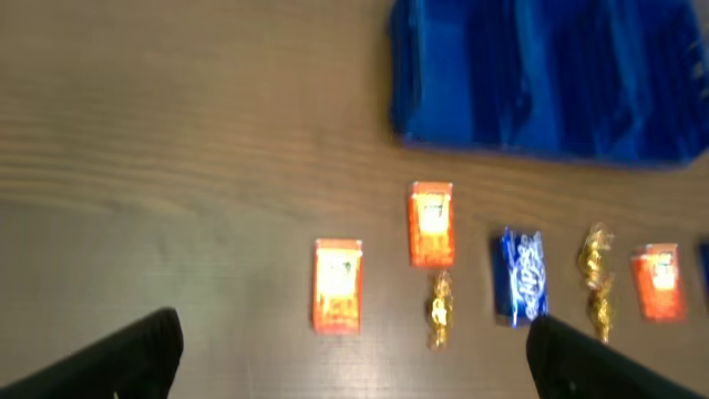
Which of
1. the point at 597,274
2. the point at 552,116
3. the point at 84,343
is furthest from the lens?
the point at 552,116

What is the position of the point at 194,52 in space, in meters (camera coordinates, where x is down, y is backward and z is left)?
(-0.135, -0.327, 0.139)

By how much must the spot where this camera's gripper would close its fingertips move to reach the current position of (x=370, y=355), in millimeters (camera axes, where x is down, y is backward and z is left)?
(89, -193, -19)

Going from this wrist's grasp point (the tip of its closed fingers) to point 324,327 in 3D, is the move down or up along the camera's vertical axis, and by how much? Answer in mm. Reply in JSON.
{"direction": "down", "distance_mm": 66}

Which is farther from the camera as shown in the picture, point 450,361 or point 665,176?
point 665,176

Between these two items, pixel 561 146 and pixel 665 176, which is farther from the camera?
pixel 665 176

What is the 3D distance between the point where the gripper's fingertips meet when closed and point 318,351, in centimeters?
20.5

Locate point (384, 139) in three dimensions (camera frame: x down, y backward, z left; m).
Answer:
(-0.059, -0.343, -0.037)

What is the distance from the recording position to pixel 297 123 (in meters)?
0.329

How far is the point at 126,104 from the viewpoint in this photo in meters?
0.302

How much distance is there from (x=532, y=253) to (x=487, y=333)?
0.264 ft

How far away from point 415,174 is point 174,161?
0.213 m

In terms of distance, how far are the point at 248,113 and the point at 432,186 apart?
18.2 centimetres

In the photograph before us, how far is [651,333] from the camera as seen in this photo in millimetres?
347

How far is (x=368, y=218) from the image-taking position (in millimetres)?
319

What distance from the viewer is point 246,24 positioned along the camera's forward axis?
13.56 inches

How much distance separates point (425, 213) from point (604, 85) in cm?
20.5

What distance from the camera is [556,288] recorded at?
339 millimetres

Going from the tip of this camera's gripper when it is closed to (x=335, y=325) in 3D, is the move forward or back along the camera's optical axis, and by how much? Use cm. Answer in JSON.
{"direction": "forward", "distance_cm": 19.2}

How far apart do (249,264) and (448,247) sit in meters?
0.170

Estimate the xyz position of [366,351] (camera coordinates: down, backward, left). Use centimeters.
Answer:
(12.2, -29.0, -1.6)

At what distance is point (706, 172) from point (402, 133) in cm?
38.5

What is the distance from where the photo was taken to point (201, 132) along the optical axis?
0.309 meters

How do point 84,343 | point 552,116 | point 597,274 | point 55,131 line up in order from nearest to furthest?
point 84,343, point 55,131, point 597,274, point 552,116

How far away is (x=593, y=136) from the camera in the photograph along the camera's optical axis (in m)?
0.335

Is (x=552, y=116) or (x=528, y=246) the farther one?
(x=552, y=116)

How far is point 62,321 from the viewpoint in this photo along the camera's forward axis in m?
0.253
